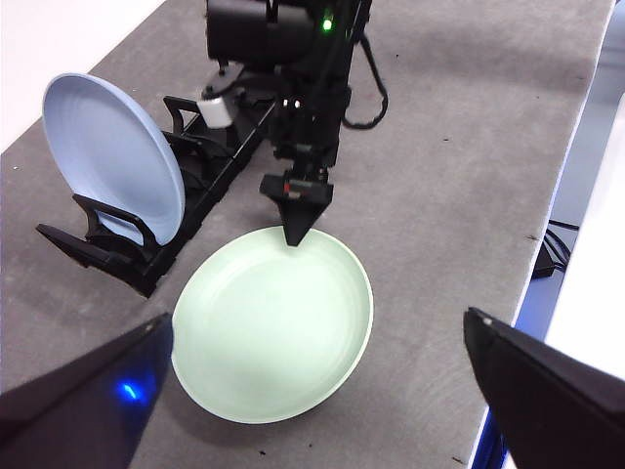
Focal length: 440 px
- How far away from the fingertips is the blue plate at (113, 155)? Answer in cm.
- 44.6 cm, roughly.
